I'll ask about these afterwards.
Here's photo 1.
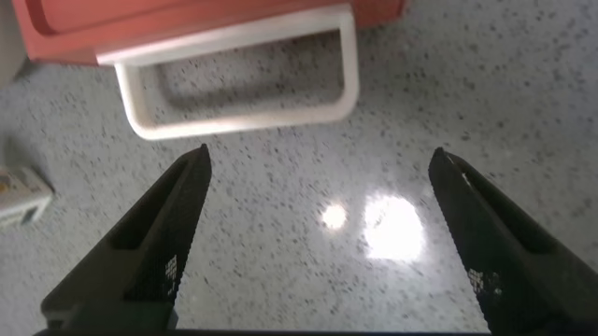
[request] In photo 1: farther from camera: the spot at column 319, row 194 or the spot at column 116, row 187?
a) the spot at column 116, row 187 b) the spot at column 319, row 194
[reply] a
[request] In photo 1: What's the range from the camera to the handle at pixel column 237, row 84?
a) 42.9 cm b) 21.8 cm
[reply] b
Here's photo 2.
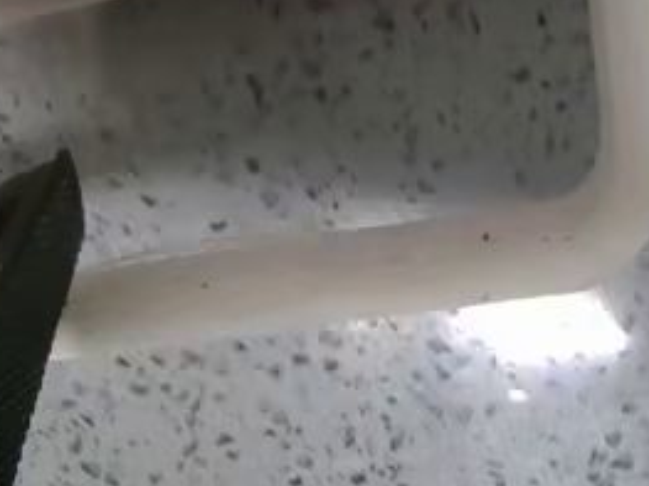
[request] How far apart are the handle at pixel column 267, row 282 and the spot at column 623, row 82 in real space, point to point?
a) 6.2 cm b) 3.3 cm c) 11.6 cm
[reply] a
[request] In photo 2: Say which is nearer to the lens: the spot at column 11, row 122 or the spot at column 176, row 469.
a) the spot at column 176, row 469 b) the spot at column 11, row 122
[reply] b
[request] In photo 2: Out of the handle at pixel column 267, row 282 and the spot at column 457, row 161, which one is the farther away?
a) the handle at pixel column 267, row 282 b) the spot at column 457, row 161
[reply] b
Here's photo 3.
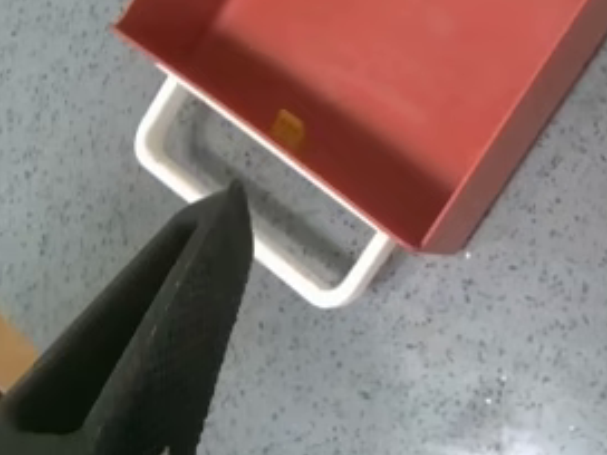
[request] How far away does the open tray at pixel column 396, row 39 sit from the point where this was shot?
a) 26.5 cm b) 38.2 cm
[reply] b
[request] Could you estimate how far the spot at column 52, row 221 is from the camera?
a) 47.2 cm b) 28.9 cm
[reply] a
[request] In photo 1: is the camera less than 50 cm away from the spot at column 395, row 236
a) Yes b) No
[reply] a
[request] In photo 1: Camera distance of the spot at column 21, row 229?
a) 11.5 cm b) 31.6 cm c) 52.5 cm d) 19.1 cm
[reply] b
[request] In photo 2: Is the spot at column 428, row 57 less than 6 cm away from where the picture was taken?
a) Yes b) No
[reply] b
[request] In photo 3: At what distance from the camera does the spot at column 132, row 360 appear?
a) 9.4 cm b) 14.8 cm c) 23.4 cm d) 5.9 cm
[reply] a
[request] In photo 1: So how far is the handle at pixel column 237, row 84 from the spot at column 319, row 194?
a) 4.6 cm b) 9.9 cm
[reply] b
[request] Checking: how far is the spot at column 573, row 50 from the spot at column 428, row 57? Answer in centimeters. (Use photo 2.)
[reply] 2.4 cm
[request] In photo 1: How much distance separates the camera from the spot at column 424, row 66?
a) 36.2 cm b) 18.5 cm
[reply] b
